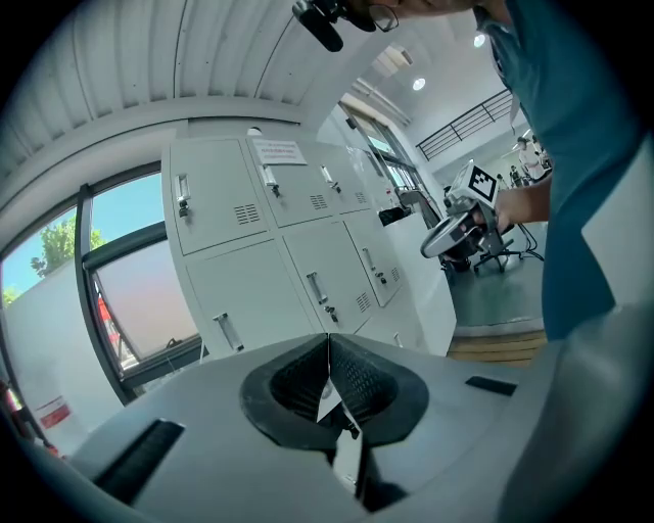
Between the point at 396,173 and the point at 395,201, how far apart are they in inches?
121.12

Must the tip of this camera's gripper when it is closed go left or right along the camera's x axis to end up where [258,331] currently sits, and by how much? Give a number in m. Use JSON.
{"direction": "left", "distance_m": 0.199}

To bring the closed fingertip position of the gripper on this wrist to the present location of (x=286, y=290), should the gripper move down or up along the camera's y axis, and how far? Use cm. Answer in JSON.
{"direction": "down", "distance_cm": 5.0}

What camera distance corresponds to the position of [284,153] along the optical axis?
1.969 ft

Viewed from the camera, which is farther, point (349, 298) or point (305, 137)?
point (305, 137)

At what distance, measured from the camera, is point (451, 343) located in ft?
3.222

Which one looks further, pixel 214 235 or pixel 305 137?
pixel 305 137

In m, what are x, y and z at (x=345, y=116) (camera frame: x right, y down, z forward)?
(0.345, -2.470, 2.135)

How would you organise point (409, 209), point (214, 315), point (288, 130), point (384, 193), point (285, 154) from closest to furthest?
point (214, 315), point (285, 154), point (409, 209), point (384, 193), point (288, 130)

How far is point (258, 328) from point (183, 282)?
0.237 metres

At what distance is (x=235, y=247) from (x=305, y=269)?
0.755 feet

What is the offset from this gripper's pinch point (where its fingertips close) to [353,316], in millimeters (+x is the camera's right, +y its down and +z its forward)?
(97, 177, 465)

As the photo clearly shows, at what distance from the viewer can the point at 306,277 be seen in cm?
51.0

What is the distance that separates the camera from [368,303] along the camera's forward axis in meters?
0.637

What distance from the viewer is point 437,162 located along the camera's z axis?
429.9 centimetres

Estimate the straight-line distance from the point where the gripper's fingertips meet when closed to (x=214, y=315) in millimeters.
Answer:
389

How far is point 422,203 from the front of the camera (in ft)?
6.739

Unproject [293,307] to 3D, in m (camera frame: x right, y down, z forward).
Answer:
(-0.101, 0.158, 0.462)

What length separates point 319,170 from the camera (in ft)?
2.265

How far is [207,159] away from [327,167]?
547mm

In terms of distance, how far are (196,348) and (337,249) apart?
1115 mm

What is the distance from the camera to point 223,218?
16.14 inches

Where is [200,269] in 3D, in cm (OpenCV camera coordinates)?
(-33.5, 3.1, 34.6)

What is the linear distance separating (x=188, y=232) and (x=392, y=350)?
51.7 cm

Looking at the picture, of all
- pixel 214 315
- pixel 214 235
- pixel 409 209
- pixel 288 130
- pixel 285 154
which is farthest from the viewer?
pixel 288 130

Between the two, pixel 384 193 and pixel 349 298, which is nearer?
pixel 349 298

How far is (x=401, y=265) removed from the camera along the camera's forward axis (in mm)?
869
